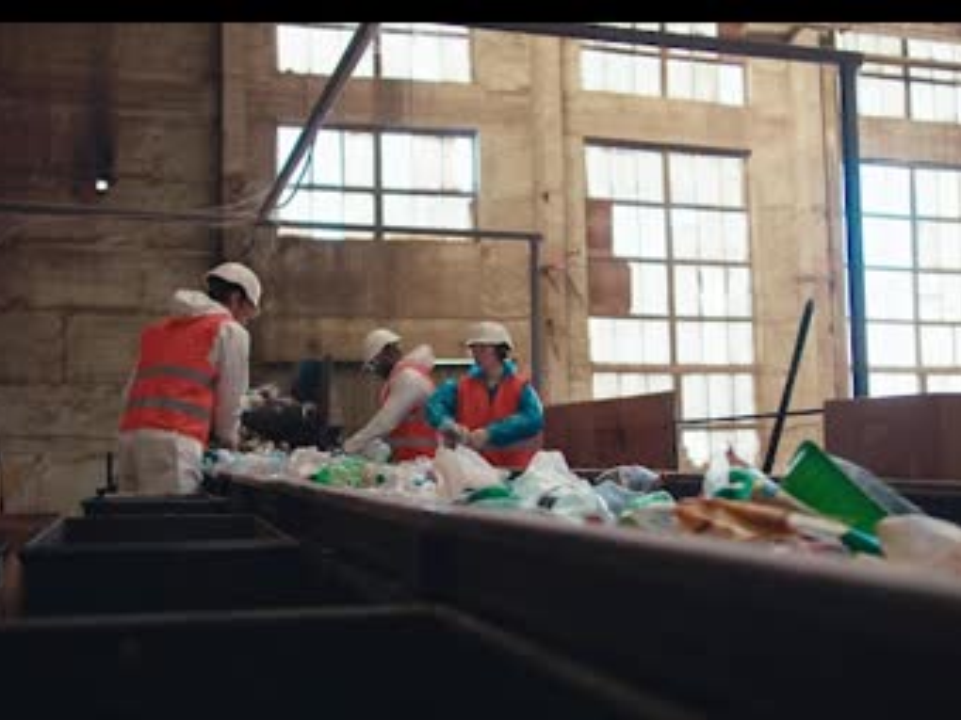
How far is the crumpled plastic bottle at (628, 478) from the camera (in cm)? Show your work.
Edges: (598, 474), (661, 484)
True size: about 16.1 cm
Size in the image = sqrt((661 - 598)^2 + (484 - 474)^2) = 64 px
Focal length: about 1190 px
Depth = focal length * true size / size in the image = 1190 * 16.1 / 64 = 299.4 cm
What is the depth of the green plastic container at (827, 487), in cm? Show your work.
Edges: (790, 460), (887, 515)
True size: about 15.3 cm
Size in the image = sqrt((887 - 790)^2 + (515 - 460)^2) = 112 px
Depth = focal length * true size / size in the image = 1190 * 15.3 / 112 = 162.6 cm
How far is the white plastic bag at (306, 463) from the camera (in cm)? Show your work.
Edges: (288, 458), (331, 458)
True size: about 14.8 cm
Size in the image = 331 - 288 = 43 px
Depth = focal length * true size / size in the image = 1190 * 14.8 / 43 = 409.6 cm
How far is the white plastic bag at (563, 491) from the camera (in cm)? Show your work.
Edges: (539, 451), (605, 523)
True size: about 17.0 cm
Size in the image = sqrt((605 - 539)^2 + (523 - 451)^2) = 98 px
Depth = focal length * true size / size in the image = 1190 * 17.0 / 98 = 206.4 cm
